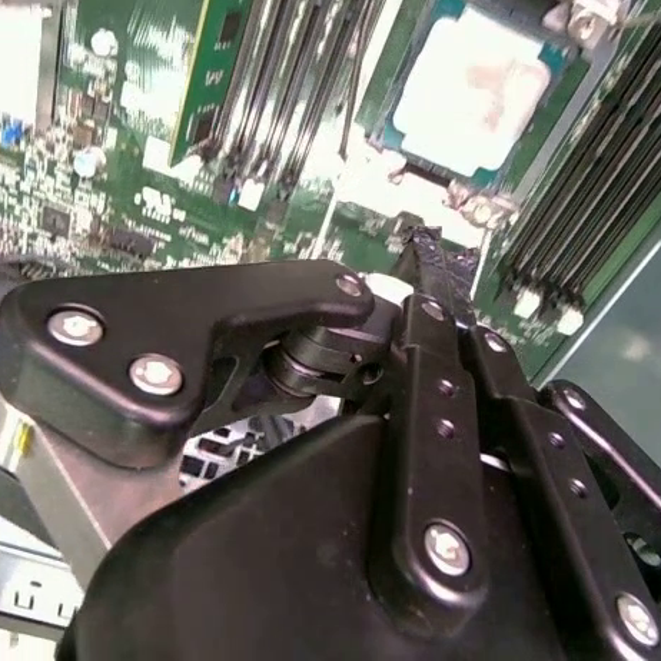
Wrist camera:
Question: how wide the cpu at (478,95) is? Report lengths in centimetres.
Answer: About 4.3 centimetres across.

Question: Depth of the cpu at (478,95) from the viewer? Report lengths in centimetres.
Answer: The cpu at (478,95) sits about 18.9 centimetres away.

